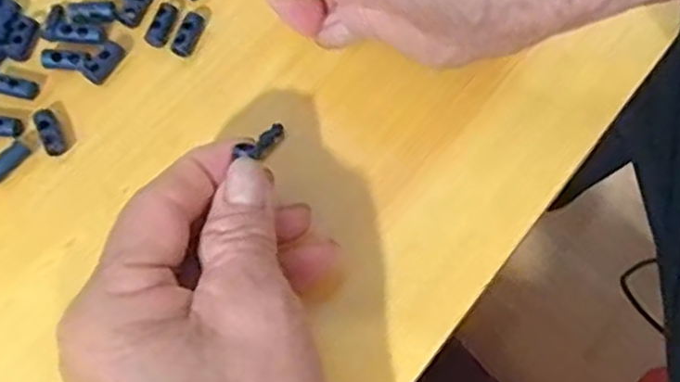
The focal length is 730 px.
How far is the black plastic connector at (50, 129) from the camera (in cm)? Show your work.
Edge pixels: (42, 109), (59, 156)
Real span ≈ 2.0 cm
Span in the image = sqrt((59 - 42)^2 + (156 - 109)^2) = 50 px
Distance from the camera = focal length * real span / span in the image = 730 * 2.0 / 50 = 29.2 cm
